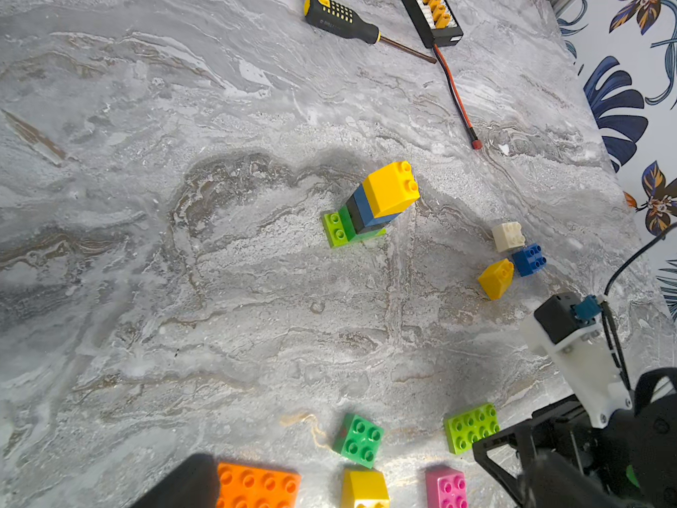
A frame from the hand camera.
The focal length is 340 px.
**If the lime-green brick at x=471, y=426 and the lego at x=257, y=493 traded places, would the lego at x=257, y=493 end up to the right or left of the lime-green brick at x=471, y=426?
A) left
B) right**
B)

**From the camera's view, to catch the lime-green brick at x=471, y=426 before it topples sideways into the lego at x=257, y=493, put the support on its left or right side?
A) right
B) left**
B)

